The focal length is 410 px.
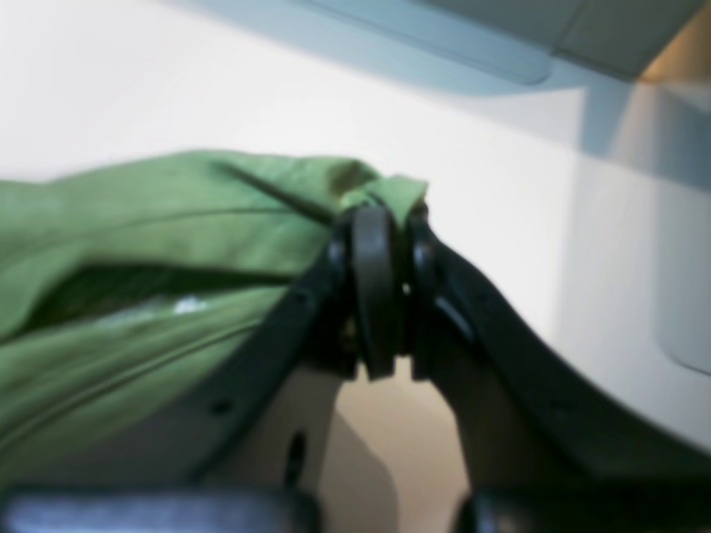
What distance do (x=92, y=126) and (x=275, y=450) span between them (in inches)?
12.92

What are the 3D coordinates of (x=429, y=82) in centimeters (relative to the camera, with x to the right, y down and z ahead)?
(6.8, -16.6, 36.2)

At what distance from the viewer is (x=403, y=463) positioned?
0.25 metres

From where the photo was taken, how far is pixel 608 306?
0.30m

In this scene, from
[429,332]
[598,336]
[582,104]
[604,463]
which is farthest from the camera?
[582,104]

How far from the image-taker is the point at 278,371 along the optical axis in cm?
6.8

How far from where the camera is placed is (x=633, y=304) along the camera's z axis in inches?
11.90

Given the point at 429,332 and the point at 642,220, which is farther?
the point at 642,220

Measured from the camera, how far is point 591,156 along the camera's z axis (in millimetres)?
351

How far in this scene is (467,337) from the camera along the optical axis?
0.08m

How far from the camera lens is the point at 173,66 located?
34.0cm

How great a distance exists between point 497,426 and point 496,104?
35.9 cm

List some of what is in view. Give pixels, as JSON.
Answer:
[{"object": "shirt", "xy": [107, 244]}]

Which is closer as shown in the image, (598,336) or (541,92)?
(598,336)

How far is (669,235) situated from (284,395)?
1.279 ft

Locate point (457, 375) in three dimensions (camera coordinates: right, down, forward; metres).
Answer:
(0.022, 0.023, 0.084)

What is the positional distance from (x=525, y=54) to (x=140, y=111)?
350 millimetres

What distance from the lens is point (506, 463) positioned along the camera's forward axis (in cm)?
6.5
